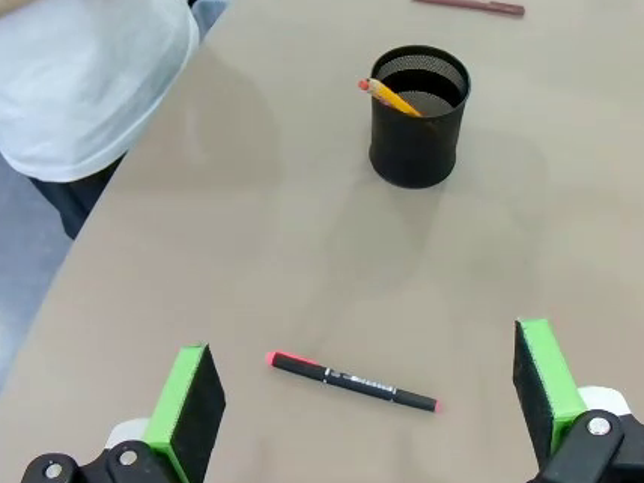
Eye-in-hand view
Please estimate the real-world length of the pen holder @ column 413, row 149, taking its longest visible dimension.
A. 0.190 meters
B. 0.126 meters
B
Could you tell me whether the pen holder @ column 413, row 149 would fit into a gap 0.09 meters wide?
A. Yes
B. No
A
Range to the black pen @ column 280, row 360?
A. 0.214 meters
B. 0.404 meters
B
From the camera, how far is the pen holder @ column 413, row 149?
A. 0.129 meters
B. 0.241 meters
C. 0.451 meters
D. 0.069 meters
C
